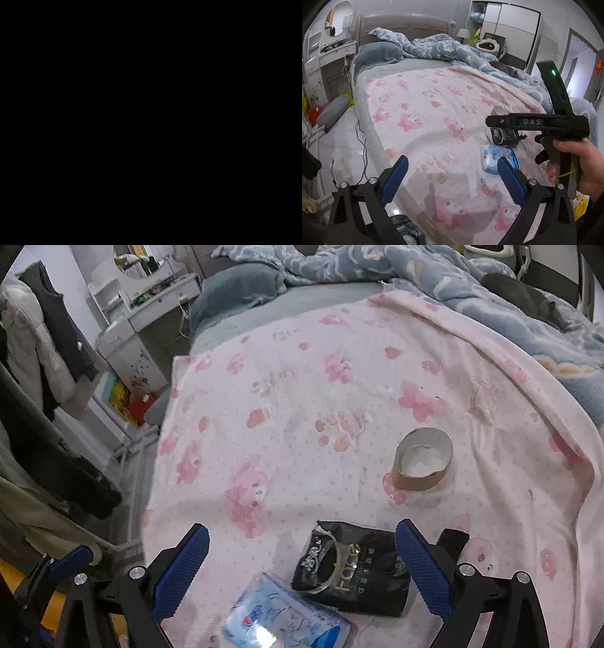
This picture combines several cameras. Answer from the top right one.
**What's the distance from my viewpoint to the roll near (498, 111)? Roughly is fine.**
Measured from the camera, the roll near (498, 111) is 31 centimeters away.

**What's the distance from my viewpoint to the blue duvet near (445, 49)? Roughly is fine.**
Measured from the camera, the blue duvet near (445, 49) is 72 centimeters away.

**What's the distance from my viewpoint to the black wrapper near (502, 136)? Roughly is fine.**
Measured from the camera, the black wrapper near (502, 136) is 23 centimeters away.

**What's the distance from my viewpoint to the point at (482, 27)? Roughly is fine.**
Measured from the camera, the point at (482, 27) is 168 centimeters away.

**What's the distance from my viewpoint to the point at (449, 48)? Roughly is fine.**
Measured from the camera, the point at (449, 48) is 71 centimeters away.

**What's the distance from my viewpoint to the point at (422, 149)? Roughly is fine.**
Measured from the camera, the point at (422, 149) is 21 centimeters away.

